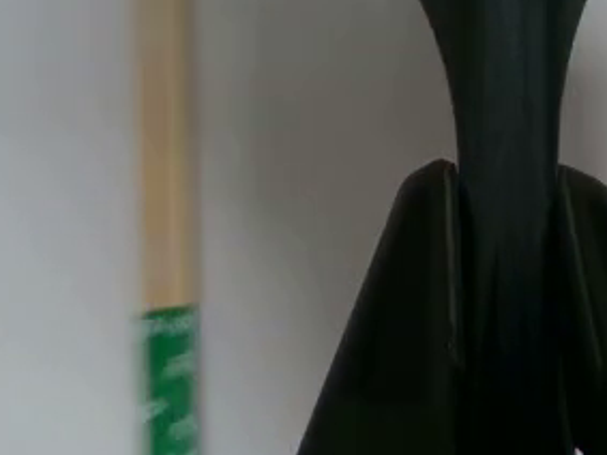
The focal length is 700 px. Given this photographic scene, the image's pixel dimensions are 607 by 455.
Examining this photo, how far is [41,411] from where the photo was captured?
202 mm

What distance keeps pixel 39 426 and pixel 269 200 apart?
0.085 metres

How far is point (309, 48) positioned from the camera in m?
0.181

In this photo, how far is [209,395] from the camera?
0.193m

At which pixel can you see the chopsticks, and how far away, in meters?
[164,144], 0.189 meters

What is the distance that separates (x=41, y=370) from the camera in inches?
7.93

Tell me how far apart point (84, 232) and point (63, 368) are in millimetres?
36

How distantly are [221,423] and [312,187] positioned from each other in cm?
6.6

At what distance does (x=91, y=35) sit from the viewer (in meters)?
0.192

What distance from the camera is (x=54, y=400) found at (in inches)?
7.91

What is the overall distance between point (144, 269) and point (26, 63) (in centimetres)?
6.1

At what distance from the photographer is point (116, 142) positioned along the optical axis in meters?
0.193

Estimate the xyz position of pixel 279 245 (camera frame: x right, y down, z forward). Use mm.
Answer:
(-5, 5, 186)

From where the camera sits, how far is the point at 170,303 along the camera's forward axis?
0.190 metres

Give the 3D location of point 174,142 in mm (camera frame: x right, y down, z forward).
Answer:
(-32, -22, 188)
